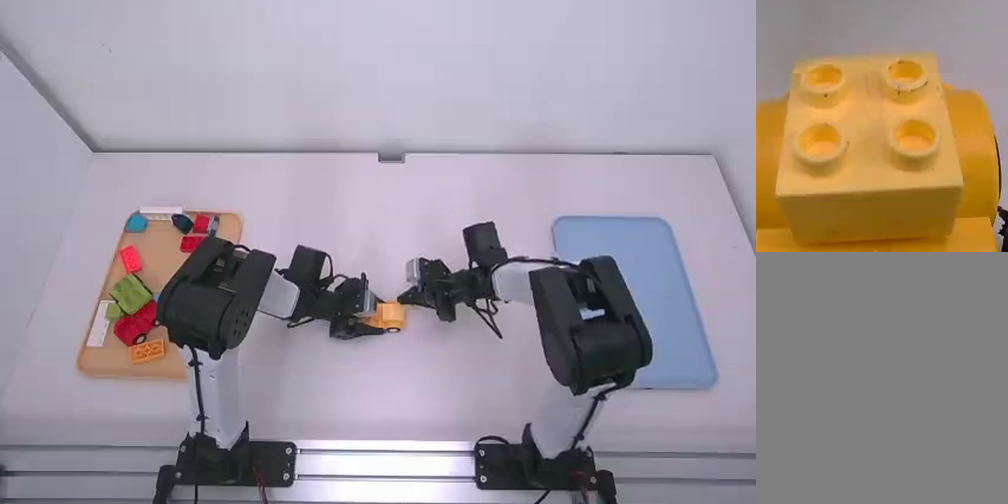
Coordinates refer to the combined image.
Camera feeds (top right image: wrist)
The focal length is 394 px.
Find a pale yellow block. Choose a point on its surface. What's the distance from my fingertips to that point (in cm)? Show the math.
Where the fingertips would meet: at (880, 251), depth ≈ 9.5 cm
Pale yellow block: at (868, 211), depth ≈ 6.9 cm
Ahead = object depth - fingertip depth = 6.9 - 9.5 = -2.6 cm
Right of the fingertips ≈ -0.2 cm
Down from the fingertips ≈ -1.7 cm
Distance = √(ahead² + right² + down²) = √((-2.6)² + (-0.2)² + (-1.7)²) = 3.1 cm
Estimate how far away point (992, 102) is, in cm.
13.0
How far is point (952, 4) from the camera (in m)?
0.160
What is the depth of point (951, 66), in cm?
14.0
